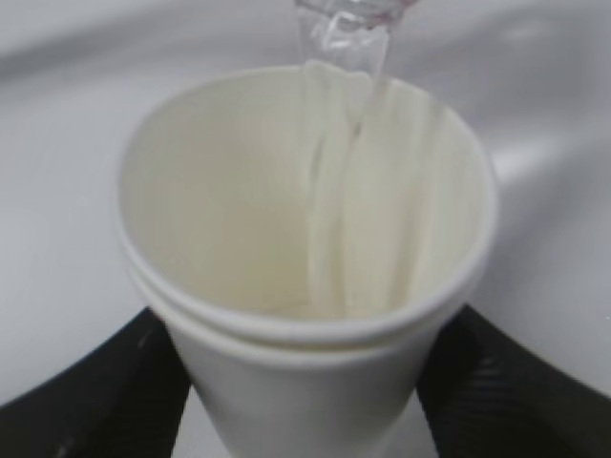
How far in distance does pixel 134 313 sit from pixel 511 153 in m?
0.20

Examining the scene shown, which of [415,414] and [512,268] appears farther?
[512,268]

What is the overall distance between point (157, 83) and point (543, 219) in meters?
0.26

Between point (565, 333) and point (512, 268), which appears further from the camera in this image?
point (512, 268)

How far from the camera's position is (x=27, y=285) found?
226 mm

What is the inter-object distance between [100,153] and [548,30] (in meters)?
0.30

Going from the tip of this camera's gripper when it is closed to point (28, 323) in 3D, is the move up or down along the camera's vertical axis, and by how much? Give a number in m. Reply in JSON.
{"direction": "down", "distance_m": 0.025}

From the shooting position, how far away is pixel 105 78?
1.135 ft

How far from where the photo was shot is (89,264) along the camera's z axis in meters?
0.23

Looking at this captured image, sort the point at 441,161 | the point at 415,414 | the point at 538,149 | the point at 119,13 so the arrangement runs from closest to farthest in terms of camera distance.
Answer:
the point at 441,161
the point at 415,414
the point at 538,149
the point at 119,13

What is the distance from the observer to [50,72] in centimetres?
36.2

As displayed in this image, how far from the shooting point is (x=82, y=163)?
283mm

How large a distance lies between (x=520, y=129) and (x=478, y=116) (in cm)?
2.3

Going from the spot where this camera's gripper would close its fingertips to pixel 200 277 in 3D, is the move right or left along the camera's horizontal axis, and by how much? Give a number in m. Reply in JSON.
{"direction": "left", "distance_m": 0.027}

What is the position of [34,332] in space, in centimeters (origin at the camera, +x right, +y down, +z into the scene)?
(-12.0, 5.3, 20.8)

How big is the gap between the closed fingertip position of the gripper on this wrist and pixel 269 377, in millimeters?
50

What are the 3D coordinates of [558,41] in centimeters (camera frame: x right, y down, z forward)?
(16.2, -11.0, 30.6)

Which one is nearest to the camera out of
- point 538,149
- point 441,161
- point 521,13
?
point 441,161

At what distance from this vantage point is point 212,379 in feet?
0.27

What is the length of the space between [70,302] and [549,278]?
0.685ft

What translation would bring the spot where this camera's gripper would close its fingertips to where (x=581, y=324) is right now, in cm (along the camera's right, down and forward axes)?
(10.3, 1.7, 5.5)

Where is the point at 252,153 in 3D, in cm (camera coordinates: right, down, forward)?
(-1.4, -1.5, 11.6)

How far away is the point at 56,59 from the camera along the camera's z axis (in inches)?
14.72

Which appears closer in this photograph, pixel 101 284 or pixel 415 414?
pixel 415 414

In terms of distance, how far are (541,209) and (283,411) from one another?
17.9 cm

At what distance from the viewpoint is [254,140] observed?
0.12 meters

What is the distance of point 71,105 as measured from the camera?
32.8 cm
